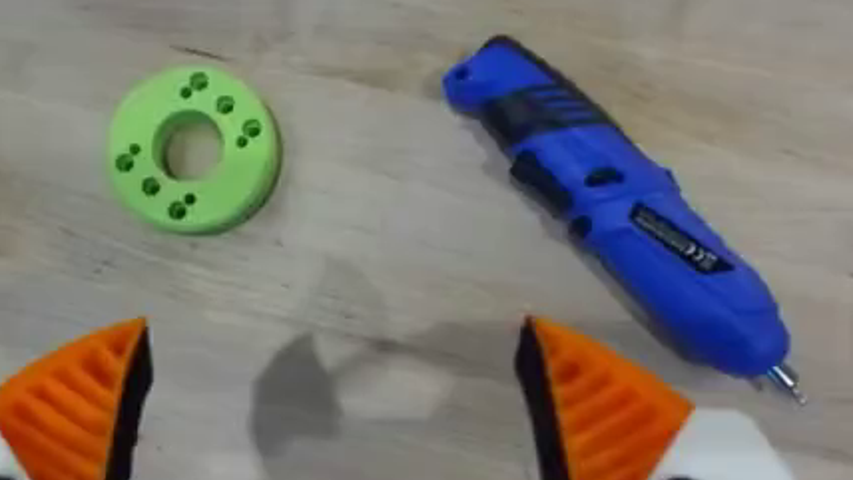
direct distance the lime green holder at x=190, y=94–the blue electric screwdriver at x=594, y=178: 20.8 cm
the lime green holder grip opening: 9.0 cm
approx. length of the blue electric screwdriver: 23.4 cm
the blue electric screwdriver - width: 4.7 cm
